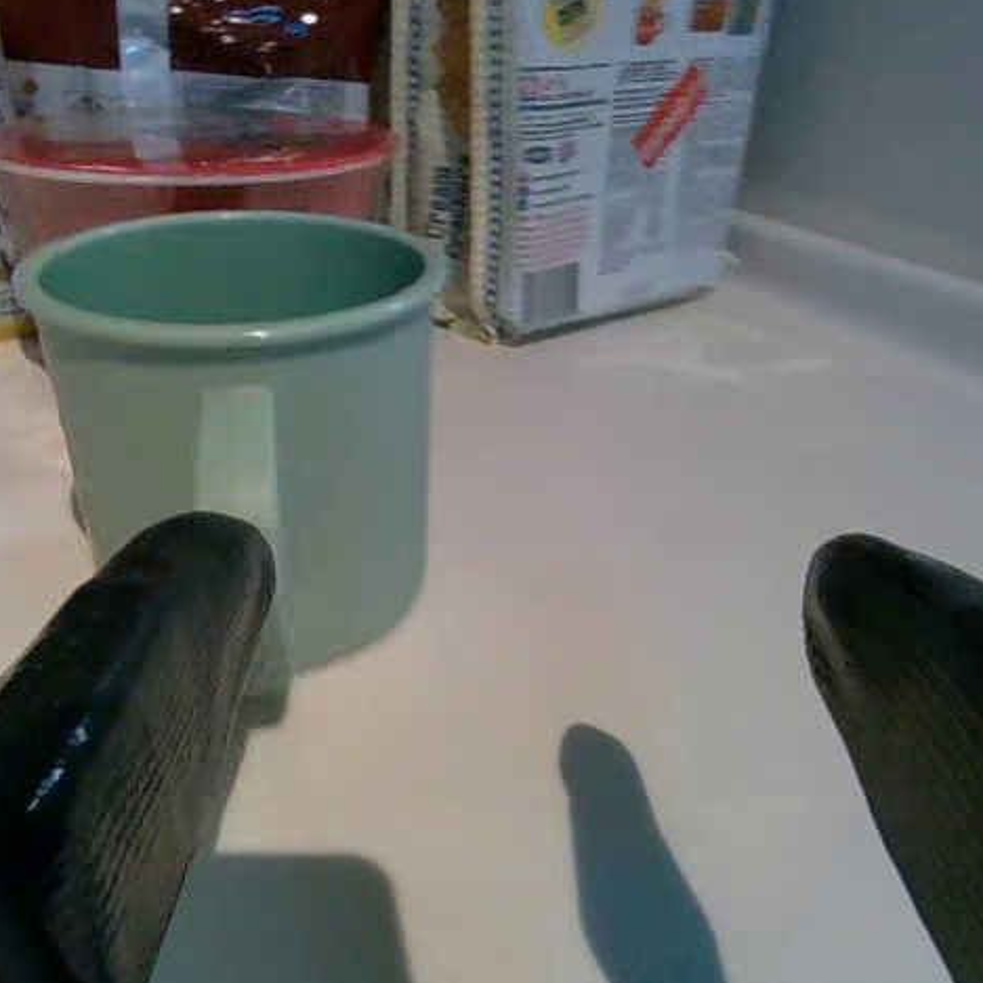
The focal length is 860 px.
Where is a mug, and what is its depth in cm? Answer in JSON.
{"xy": [240, 356], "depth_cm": 14.7}
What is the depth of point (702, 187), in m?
0.369
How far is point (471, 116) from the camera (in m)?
0.311
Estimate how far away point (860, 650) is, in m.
0.089
